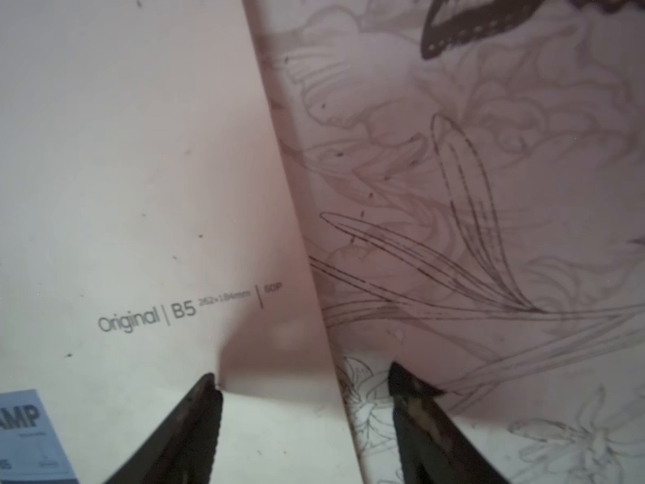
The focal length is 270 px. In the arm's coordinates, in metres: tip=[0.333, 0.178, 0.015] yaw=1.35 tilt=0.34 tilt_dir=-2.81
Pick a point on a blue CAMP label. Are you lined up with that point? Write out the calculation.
Blue CAMP label: pixel (9, 422)
Going straight down, the gripper lands at: (310, 377)
Error right in the picture ≈ -0.138 m
Error up in the picture ≈ -0.034 m
Picture right, in the arm's axes = (cos(yaw), sin(yaw)) = (cos(1.35), sin(1.35)) = (0.219, 0.976)
Picture up, in the arm's axes = (-sin(yaw), cos(yaw)) = (-0.976, 0.219)
Move = error right × picture right + error up × picture up = -0.138 × (0.219, 0.976) + (-0.034) × (-0.976, 0.219) = (0.003, -0.142) m
New position = tip + move = (0.333, 0.178) + (0.003, -0.142) = (0.336, 0.036) m
Length of the move = √(0.003² + (-0.142)²) = 0.142 m
Lined up (within 0.02 m)? 0.142 ≥ 0.02, so no
